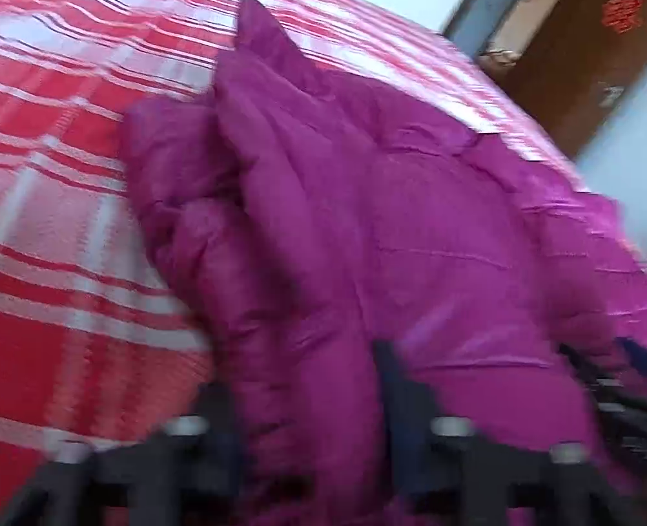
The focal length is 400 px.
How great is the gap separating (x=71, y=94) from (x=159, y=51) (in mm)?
104

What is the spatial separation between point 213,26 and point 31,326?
349 mm

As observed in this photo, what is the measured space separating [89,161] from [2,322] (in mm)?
84

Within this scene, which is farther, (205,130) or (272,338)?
(205,130)

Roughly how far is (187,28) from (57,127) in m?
0.217

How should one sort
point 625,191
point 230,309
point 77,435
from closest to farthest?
point 77,435
point 230,309
point 625,191

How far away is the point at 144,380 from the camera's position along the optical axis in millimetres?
102

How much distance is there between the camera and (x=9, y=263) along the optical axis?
0.098 meters

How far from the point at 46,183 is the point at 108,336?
7.2cm

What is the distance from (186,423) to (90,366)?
0.040 m

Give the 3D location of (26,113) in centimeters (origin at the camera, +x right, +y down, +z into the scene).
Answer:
(-14.4, -7.0, 14.1)

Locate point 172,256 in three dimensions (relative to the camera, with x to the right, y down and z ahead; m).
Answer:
(-0.049, -0.002, 0.121)

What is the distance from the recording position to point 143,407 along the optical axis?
0.097 metres

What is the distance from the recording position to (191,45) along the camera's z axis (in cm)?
27.3

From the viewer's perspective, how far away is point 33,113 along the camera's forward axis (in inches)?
5.66

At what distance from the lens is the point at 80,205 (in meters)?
0.128

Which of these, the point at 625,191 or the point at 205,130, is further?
the point at 625,191

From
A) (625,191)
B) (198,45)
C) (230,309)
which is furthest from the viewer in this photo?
(625,191)

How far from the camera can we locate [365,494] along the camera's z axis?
0.286 feet

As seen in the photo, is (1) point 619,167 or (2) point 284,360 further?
(1) point 619,167

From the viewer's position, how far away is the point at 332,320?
10.7cm

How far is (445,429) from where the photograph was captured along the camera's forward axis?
0.259 ft

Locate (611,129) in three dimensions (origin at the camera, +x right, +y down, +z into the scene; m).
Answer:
(1.488, -0.654, 1.552)
